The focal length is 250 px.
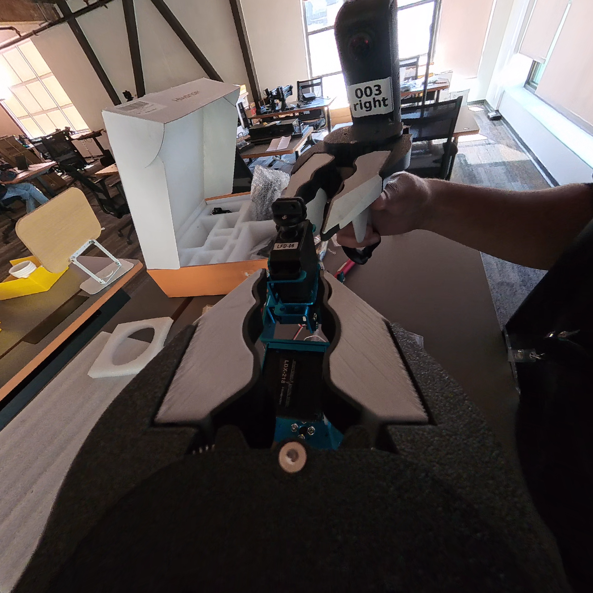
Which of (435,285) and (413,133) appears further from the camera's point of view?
(413,133)

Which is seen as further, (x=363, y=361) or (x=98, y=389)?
(x=98, y=389)

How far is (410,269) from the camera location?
0.502 meters

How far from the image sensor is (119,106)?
1.137ft

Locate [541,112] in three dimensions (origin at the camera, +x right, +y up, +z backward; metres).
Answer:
(2.851, 2.133, -2.891)

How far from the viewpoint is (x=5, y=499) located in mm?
336

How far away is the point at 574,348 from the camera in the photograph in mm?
241

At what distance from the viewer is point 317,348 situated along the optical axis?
170mm

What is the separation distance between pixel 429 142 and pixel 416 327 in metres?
2.385

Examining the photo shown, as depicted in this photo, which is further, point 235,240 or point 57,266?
point 57,266

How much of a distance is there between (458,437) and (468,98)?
6.690m

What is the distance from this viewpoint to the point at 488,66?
420.3cm

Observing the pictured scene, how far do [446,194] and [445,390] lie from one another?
0.997ft

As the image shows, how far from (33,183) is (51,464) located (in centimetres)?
653.1

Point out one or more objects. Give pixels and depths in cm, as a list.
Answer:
- foam insert (217, 240): 59.3 cm
- dark table (417, 288): 46.4 cm

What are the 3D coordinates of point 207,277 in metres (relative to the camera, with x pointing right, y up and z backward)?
(-0.186, 0.039, -0.519)

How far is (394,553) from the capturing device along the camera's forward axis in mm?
40

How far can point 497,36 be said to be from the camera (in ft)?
12.882
